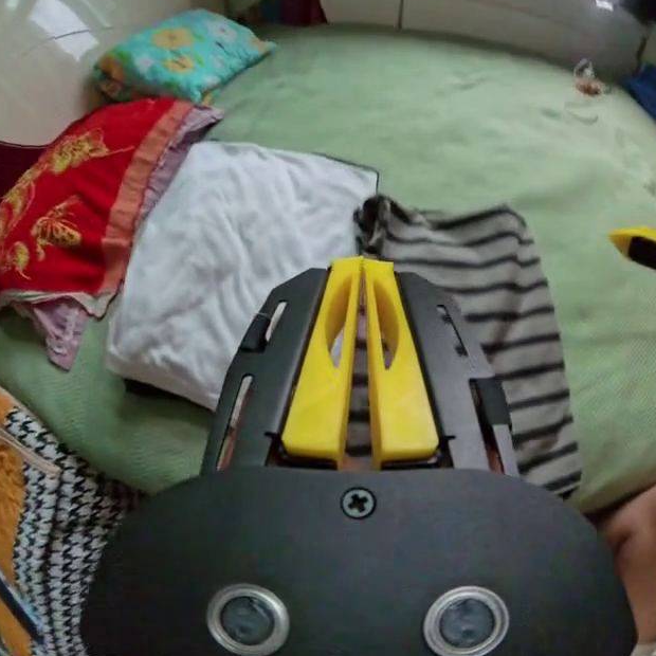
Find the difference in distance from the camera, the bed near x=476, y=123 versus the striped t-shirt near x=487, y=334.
about 0.211 metres

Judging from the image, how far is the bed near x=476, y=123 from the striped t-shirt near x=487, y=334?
about 0.614 metres

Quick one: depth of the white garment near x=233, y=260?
about 0.391 metres

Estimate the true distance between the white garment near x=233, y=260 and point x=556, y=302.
about 0.510 metres

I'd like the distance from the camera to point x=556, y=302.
about 0.397 metres

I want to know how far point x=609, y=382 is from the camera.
about 0.336 metres

